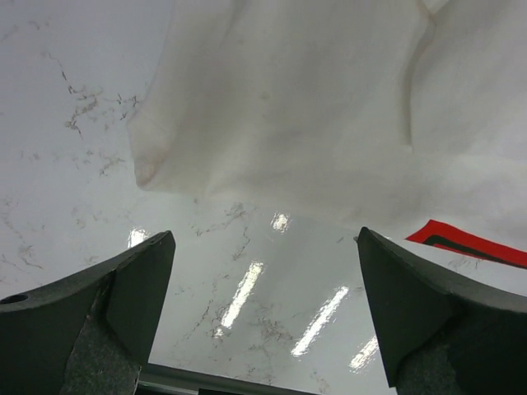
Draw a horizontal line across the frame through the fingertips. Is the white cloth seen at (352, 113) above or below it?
above
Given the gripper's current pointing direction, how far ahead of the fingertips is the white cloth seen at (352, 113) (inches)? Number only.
2.6
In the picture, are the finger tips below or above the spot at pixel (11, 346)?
above
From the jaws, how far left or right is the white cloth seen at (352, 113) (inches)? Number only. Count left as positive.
-1.9
